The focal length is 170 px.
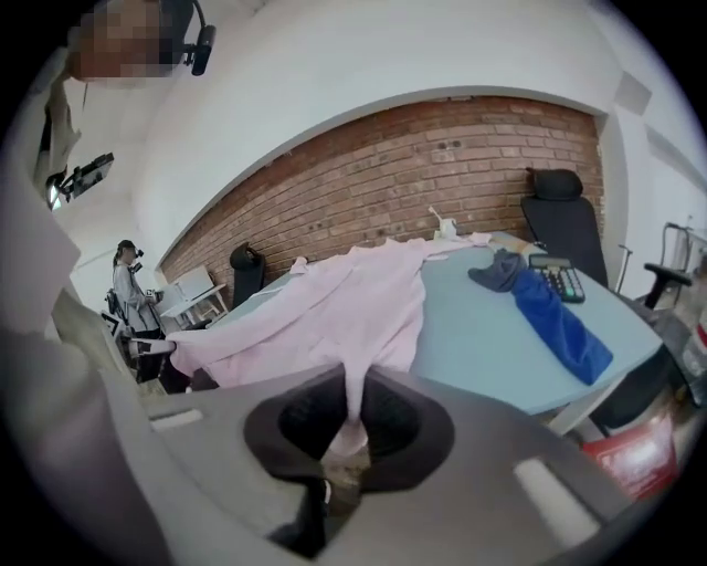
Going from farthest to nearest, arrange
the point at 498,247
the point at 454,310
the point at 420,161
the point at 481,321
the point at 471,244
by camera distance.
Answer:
the point at 420,161, the point at 471,244, the point at 498,247, the point at 454,310, the point at 481,321

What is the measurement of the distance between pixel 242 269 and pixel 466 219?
144.7cm

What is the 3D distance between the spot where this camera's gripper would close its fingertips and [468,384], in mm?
174

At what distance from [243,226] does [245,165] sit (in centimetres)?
47.9

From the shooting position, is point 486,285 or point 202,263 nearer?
point 486,285

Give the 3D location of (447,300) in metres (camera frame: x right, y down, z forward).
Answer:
(0.196, 0.038, 0.325)

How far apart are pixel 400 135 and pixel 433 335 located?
2.868 feet

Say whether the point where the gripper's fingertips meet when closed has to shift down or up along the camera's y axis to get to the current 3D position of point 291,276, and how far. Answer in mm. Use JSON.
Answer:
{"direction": "up", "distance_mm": 81}

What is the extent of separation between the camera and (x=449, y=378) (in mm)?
181

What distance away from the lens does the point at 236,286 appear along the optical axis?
114.9 cm

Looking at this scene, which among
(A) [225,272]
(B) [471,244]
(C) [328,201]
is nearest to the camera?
(B) [471,244]

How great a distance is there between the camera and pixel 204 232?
125.0cm

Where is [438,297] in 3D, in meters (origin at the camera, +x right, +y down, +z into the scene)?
(0.181, 0.034, 0.343)

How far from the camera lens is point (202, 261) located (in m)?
1.442

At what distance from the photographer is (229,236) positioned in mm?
1174

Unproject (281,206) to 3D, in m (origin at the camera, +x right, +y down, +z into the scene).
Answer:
(-0.467, -0.480, 0.945)

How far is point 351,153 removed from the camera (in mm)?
720

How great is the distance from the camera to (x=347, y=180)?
2.589 feet

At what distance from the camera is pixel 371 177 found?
2.467ft

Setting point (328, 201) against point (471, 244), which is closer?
point (471, 244)

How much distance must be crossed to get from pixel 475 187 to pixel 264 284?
1.541 metres

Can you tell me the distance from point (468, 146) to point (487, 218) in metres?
0.361

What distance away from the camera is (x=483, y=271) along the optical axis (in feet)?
1.133

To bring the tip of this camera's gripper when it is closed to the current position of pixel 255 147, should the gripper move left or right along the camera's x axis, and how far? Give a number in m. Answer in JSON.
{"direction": "left", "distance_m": 0.539}

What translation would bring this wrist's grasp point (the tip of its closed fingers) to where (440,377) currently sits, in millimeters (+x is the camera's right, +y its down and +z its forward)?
(118, 71, 80)

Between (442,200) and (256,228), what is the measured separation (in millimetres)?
1184

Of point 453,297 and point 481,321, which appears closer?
point 481,321
